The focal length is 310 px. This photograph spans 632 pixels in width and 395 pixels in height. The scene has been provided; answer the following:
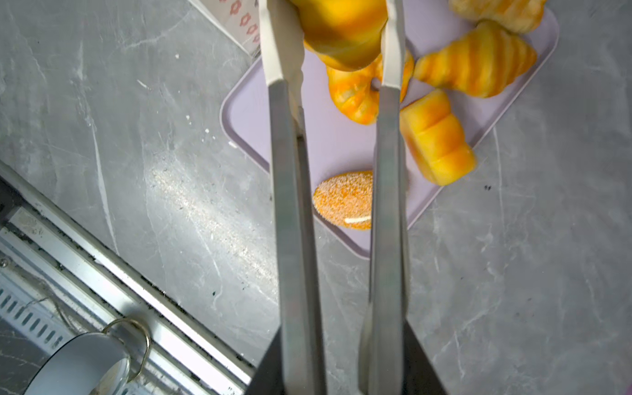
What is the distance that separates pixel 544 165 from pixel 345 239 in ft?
0.918

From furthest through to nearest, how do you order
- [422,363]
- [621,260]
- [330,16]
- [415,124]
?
[621,260] → [415,124] → [330,16] → [422,363]

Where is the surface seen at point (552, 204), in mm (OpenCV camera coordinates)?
(319, 8, 393)

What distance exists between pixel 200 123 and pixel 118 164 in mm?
110

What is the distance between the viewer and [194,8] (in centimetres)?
36.5

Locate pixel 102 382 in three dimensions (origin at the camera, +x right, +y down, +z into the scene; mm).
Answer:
(-214, 172, 356)

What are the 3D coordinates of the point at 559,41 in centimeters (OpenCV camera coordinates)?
(32.2, -19.3, 36.0)

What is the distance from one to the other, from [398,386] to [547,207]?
0.439 metres

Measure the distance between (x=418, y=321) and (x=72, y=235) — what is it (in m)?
0.447

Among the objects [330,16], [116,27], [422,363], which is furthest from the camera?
[116,27]

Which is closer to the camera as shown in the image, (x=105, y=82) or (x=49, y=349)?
(x=105, y=82)

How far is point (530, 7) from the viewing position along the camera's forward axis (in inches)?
12.30

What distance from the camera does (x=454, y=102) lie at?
1.219 ft

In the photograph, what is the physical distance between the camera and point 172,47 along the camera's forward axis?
37.3cm

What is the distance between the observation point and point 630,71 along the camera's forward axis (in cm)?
36.3

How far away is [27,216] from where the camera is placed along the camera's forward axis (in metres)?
0.406

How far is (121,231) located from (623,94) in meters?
0.676

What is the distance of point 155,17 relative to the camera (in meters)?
0.367

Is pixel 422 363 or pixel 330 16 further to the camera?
pixel 330 16

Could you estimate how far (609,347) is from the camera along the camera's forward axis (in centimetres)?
42.2

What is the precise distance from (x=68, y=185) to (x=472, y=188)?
1.665 feet

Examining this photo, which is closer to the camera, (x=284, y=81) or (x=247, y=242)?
(x=284, y=81)

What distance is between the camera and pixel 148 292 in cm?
42.0
